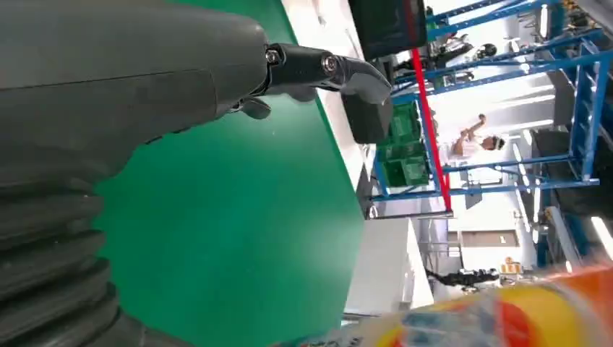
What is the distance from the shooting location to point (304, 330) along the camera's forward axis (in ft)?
1.823

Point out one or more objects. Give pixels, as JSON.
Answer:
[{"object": "bottle", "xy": [506, 318]}]

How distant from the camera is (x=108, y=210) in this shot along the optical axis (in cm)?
28.4
